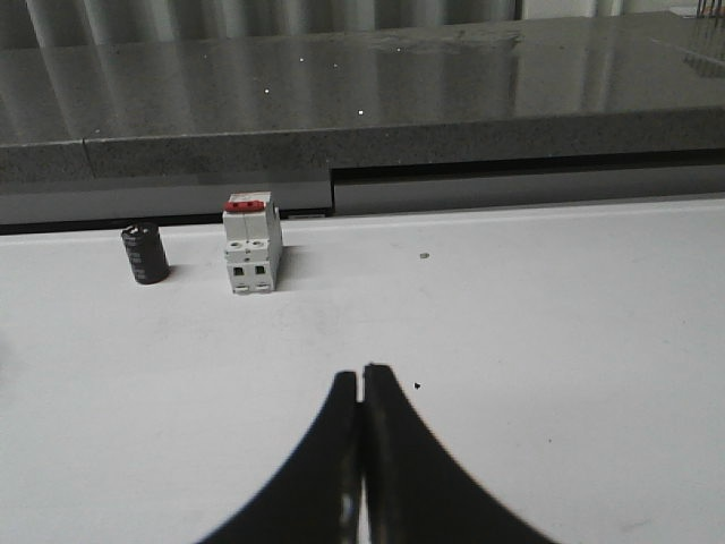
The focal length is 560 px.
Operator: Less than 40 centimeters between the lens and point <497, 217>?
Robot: no
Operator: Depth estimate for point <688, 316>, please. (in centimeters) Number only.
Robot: 40.5
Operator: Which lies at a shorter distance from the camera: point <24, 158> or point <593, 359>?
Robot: point <593, 359>
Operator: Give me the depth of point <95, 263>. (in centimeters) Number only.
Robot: 52.6
